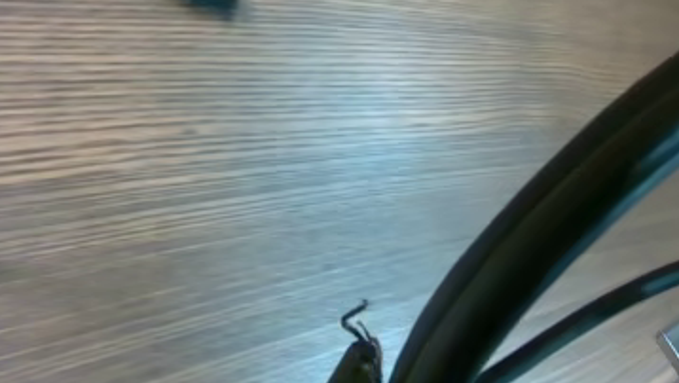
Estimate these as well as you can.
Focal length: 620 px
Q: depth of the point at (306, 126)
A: 262 mm.
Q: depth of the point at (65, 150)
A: 209 mm.
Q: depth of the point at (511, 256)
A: 66 mm.
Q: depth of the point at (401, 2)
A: 282 mm.
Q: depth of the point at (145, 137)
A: 223 mm.
